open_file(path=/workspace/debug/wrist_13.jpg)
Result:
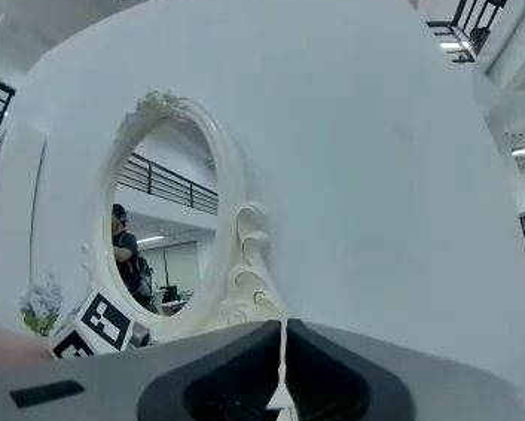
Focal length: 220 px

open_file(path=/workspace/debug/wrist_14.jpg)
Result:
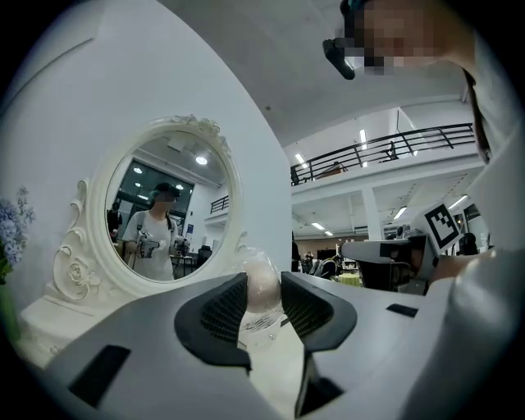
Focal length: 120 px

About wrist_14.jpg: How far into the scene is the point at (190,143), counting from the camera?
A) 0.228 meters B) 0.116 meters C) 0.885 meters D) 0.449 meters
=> D
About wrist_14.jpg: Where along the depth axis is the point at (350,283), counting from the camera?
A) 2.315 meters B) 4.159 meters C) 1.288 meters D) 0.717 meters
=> A
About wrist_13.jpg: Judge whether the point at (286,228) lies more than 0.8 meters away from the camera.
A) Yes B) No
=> B
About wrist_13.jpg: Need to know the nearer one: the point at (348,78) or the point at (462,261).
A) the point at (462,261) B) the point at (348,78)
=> A
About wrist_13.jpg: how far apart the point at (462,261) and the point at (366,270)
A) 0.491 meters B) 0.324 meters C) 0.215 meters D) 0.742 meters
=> C
